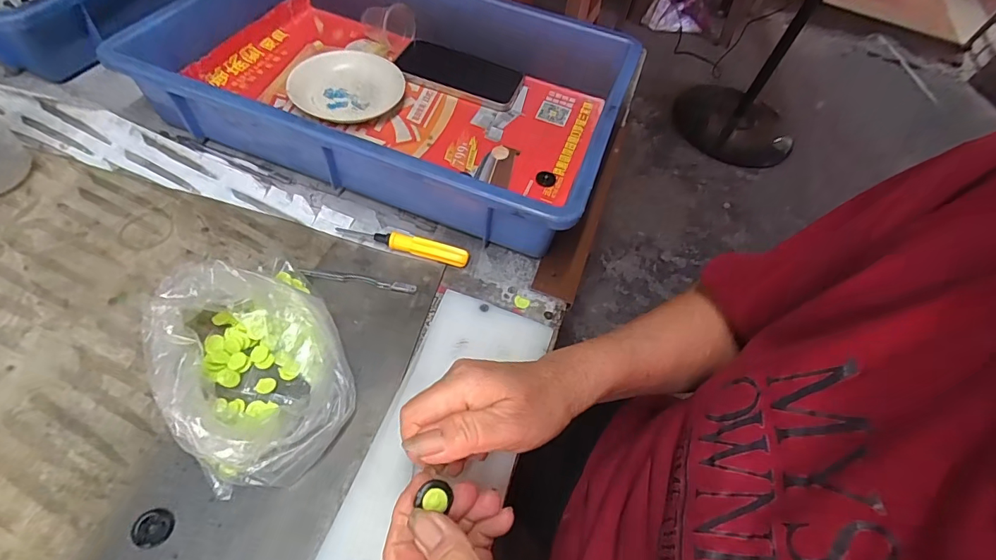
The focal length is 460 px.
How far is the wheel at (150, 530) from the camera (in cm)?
26.9
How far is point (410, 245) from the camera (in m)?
0.40
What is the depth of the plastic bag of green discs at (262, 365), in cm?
30.1
